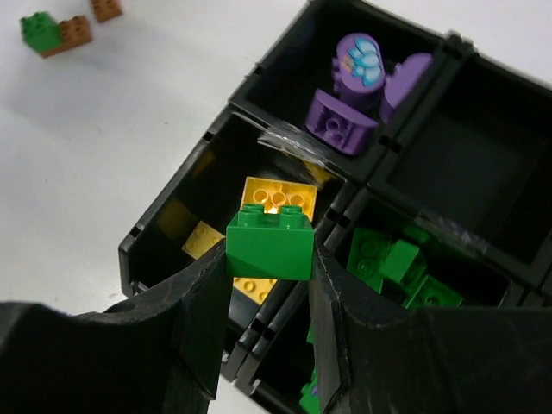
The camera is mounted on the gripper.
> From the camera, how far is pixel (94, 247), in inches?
12.9 in
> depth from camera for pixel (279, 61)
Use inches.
10.5 in
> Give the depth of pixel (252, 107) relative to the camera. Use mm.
250 mm
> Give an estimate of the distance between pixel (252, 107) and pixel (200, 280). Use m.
0.181 m
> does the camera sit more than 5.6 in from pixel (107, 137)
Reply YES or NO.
YES
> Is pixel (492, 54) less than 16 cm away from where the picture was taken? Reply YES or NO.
NO
